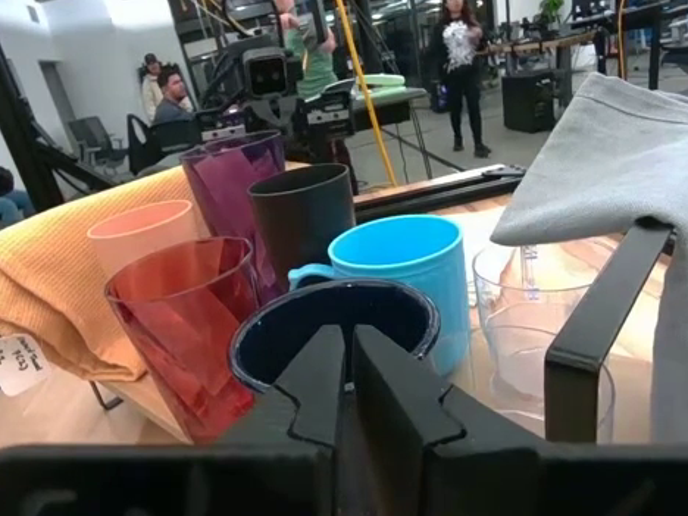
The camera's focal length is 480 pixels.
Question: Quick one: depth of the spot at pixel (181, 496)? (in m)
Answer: approximately 0.03 m

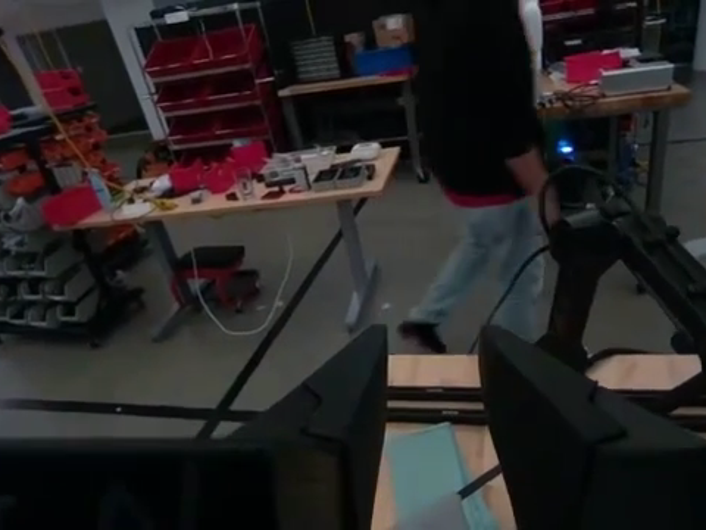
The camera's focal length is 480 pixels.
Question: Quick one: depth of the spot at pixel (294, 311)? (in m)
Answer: approximately 3.06 m

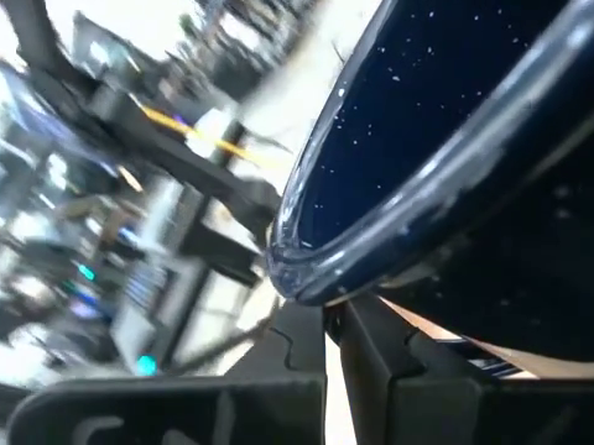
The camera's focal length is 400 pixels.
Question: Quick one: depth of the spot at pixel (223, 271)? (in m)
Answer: approximately 1.07 m

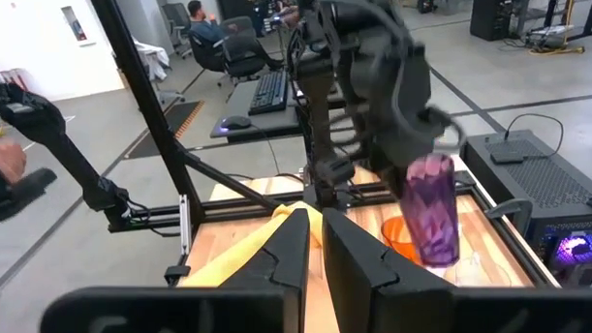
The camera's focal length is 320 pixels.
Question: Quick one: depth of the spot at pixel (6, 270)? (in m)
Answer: approximately 2.17 m

